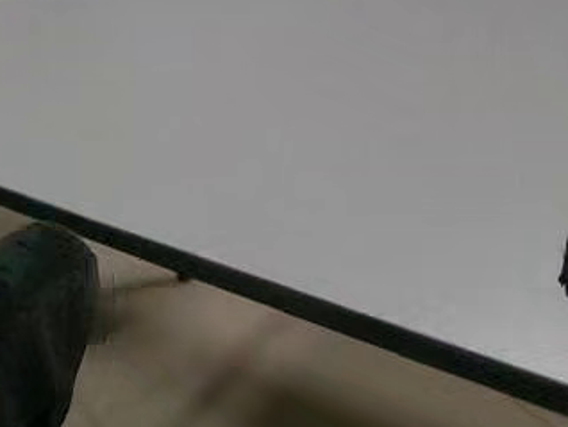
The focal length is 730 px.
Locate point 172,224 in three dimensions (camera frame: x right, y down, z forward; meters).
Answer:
(-0.055, 0.005, 0.358)

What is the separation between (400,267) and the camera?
1.022ft

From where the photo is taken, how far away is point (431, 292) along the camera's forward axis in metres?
0.295

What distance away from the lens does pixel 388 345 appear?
0.943ft

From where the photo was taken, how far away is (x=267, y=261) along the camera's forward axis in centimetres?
32.5

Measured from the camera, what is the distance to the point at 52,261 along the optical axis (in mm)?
84

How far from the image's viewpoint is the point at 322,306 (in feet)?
0.986

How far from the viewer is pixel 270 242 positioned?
0.337 meters

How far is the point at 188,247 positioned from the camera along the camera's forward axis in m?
0.340

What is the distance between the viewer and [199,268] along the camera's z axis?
1.102 feet
